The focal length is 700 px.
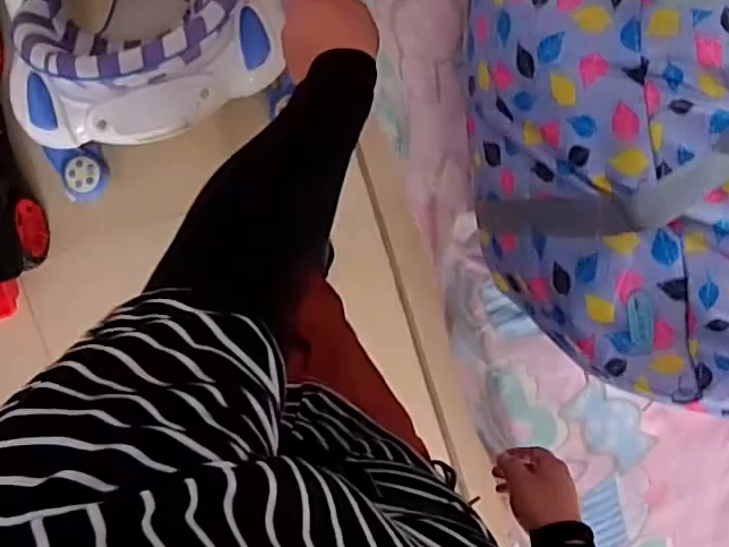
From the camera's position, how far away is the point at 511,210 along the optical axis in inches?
23.44

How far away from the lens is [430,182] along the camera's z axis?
78.3 centimetres

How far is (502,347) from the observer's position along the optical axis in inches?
30.87

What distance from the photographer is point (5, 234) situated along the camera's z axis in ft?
3.83

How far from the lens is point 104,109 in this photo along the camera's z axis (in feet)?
3.04

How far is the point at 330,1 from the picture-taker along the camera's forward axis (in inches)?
23.20

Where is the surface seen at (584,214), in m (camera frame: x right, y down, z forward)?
(0.170, -0.044, 0.519)

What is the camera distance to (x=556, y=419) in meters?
0.80

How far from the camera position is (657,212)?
46.7 centimetres

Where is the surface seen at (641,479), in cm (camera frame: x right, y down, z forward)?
(36.0, 27.9, 84.2)

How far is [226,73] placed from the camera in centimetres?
94.3
